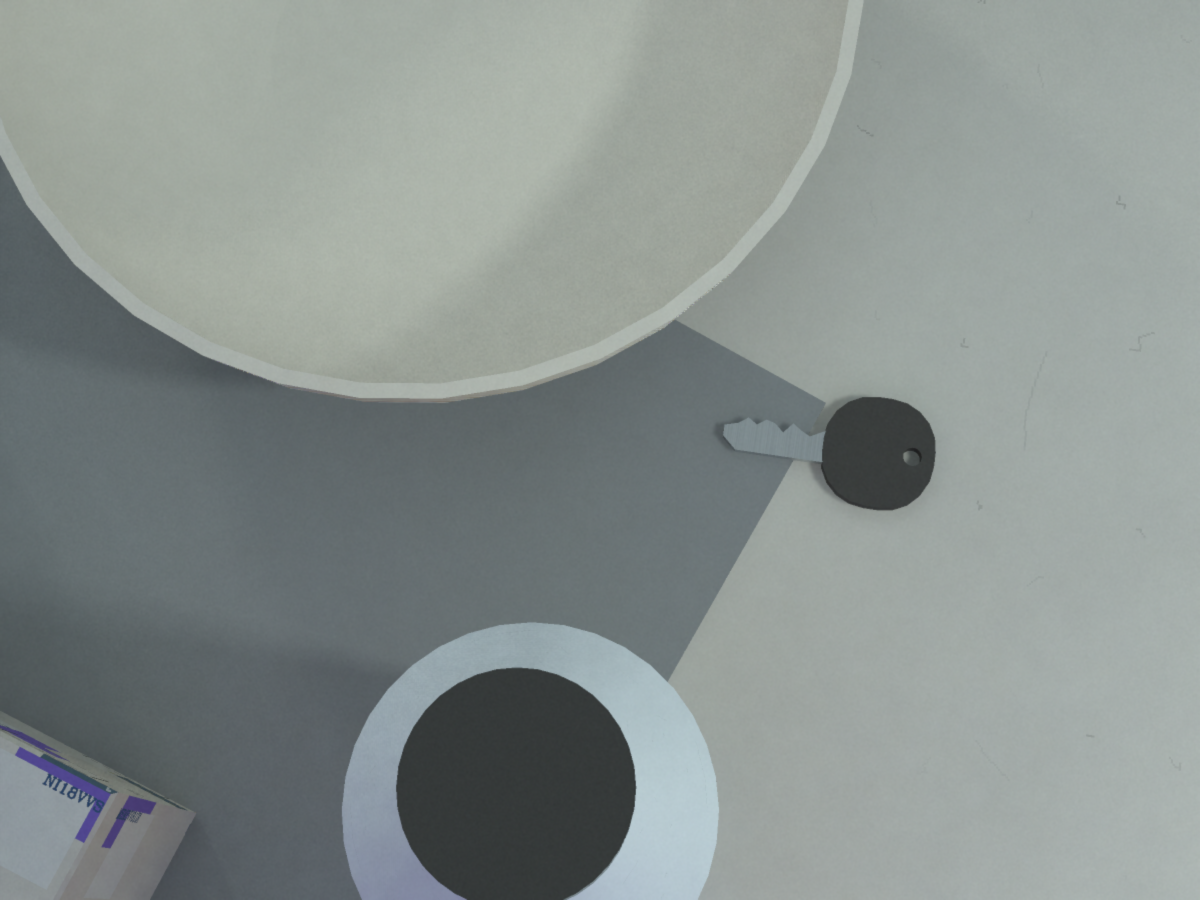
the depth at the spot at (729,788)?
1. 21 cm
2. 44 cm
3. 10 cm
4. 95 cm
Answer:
2
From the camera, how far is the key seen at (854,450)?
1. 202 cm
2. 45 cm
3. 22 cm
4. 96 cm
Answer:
2
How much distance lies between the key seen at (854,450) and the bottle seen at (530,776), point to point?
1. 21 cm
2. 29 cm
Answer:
1
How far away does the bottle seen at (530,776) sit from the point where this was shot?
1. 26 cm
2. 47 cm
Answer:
1
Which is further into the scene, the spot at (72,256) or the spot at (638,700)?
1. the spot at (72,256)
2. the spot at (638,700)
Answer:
1
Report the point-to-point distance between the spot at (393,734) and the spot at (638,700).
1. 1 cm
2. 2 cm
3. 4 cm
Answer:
3
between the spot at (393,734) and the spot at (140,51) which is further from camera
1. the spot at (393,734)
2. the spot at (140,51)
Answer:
2
